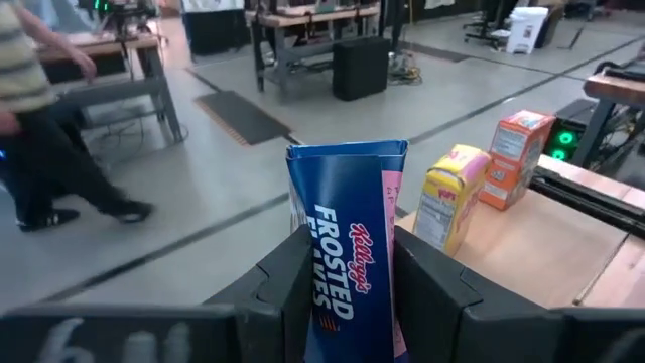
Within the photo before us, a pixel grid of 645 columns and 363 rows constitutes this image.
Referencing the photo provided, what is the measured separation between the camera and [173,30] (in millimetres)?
5427

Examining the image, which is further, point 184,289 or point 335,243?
point 184,289

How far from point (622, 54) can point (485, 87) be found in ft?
9.142

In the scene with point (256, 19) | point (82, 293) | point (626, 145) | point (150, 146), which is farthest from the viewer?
point (256, 19)

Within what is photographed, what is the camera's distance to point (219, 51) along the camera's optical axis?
513.6cm

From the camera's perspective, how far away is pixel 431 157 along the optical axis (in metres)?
2.584

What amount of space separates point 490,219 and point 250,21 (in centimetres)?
361.9

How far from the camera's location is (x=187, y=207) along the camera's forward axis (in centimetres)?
209.8

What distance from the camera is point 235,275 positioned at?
5.336 ft

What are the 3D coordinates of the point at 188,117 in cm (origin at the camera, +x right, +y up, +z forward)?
(-137.6, 67.7, 329.8)

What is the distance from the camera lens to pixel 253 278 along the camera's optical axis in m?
0.068

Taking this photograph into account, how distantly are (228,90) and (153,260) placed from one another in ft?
8.856

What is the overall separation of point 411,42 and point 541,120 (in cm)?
560.1

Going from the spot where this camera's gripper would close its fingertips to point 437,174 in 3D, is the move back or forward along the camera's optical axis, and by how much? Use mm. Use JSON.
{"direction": "forward", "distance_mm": 196}

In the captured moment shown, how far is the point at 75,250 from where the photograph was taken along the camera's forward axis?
178.6 centimetres

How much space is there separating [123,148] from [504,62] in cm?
500.6

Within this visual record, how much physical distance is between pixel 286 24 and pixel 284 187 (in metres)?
1.664

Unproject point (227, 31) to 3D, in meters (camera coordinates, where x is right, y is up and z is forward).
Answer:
(-1.503, 2.352, 5.008)

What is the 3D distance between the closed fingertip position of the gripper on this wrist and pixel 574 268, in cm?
38.1

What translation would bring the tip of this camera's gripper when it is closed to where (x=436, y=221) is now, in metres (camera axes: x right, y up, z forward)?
(0.102, -0.018, 0.218)

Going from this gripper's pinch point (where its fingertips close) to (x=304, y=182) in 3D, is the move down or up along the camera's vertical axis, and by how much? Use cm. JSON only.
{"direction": "up", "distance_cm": 2.0}

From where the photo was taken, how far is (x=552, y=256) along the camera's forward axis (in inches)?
14.94

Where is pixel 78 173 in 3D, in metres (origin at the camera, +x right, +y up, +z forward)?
(-1.284, 0.054, 1.682)

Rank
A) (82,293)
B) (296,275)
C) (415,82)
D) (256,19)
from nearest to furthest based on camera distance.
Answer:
(296,275) < (82,293) < (256,19) < (415,82)

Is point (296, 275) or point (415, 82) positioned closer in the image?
point (296, 275)

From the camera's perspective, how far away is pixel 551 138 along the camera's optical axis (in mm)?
1953

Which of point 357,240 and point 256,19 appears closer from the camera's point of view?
point 357,240
